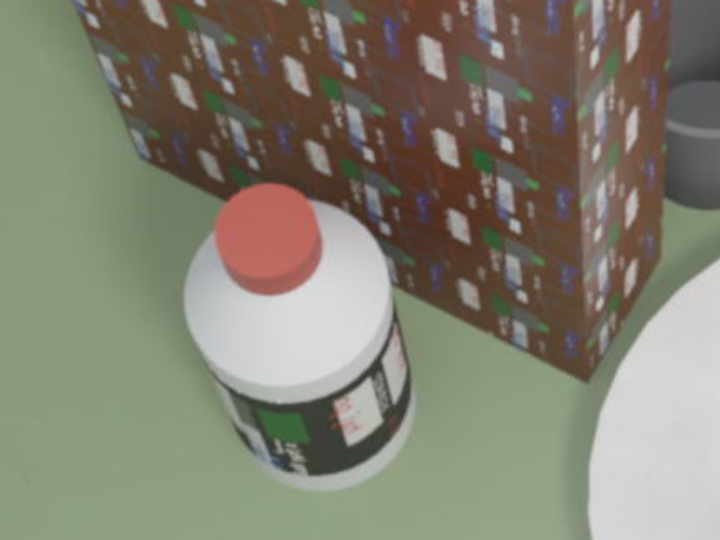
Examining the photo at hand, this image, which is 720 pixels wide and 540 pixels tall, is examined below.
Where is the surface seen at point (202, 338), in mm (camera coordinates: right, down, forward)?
(-47, 21, 651)

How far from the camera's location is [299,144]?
692 millimetres

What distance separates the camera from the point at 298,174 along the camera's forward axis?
28.20 inches

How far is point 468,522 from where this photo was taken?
720 millimetres

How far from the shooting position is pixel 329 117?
2.163 feet

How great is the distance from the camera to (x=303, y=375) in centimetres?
64.3

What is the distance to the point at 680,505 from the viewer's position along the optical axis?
27.74 inches

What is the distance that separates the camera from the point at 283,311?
0.632 m

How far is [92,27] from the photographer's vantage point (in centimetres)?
70.5

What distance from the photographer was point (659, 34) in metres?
0.604
